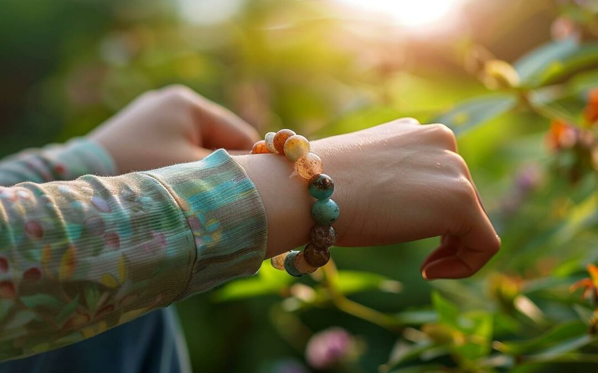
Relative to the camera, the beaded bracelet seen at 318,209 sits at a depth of 0.52 m.
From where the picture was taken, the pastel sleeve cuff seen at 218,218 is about 0.50 m away.
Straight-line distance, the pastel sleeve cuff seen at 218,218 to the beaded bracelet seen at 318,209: 0.06 m.
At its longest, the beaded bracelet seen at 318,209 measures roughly 0.08 m.
